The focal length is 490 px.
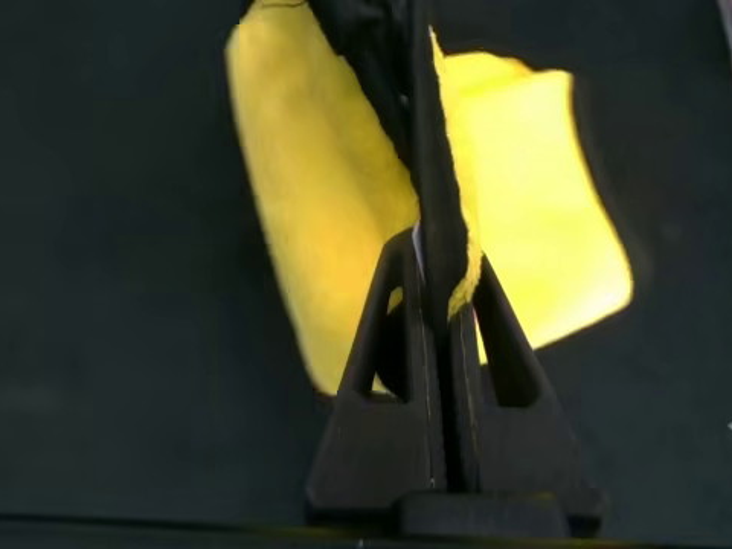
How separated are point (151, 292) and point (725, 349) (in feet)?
0.972

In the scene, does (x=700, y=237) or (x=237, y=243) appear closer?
(x=237, y=243)

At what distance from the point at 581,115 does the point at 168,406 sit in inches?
9.87

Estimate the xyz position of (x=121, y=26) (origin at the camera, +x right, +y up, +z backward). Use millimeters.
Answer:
(-107, 109, -216)

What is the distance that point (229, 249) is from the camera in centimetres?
21.7

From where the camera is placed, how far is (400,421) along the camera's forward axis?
2.87 inches

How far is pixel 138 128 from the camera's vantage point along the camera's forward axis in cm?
21.3

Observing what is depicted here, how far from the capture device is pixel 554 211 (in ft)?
0.736

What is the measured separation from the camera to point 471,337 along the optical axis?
0.085 m

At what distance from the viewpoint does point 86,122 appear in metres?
0.209

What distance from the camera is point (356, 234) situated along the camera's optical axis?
147 mm

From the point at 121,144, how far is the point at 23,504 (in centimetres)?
14.7

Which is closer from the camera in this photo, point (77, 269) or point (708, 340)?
point (77, 269)

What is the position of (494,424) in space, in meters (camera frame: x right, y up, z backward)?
(0.019, -0.022, -0.072)

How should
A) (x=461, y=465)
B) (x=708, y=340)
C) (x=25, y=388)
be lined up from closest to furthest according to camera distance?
(x=461, y=465) → (x=25, y=388) → (x=708, y=340)

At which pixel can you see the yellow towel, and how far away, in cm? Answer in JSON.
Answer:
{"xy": [539, 229], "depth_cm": 22.2}

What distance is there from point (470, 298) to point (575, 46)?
240 mm

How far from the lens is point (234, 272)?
21.6 centimetres
